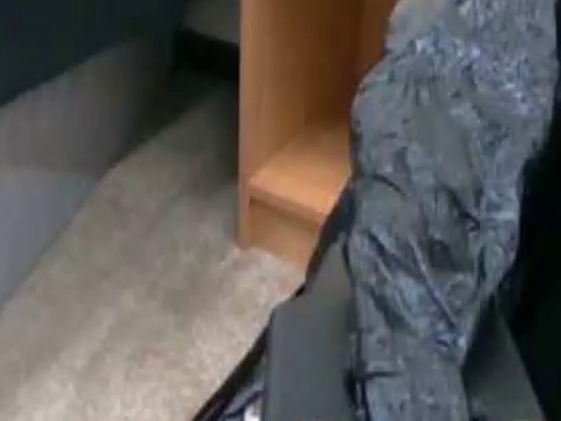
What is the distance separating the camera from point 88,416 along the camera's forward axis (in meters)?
0.594

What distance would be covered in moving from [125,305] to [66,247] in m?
0.109

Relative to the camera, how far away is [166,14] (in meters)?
0.756

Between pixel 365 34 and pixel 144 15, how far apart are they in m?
0.359

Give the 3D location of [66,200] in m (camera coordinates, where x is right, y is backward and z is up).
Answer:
(-0.245, -0.785, 0.007)

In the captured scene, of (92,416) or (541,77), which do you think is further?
(92,416)

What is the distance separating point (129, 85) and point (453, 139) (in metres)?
0.841

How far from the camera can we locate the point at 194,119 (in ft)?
3.298

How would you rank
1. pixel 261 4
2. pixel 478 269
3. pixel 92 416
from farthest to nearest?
pixel 261 4 → pixel 92 416 → pixel 478 269

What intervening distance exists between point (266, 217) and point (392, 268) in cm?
66.8

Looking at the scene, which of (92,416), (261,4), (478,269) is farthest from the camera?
(261,4)

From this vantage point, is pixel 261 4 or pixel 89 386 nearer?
pixel 89 386

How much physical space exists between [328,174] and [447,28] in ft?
2.156

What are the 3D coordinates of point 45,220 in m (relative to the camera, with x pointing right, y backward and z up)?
(-0.254, -0.743, -0.009)

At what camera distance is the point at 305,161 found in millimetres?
798

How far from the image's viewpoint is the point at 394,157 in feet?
0.377

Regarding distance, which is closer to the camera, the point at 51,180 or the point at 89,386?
the point at 89,386

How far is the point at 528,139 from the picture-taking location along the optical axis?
0.118 meters

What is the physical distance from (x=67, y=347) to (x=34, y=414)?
72 millimetres

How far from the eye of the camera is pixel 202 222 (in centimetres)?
82.2

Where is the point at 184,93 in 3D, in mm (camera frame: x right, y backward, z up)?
(-148, -1069, 135)

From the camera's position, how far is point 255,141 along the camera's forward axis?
75.5 cm

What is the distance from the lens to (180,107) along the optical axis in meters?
1.030
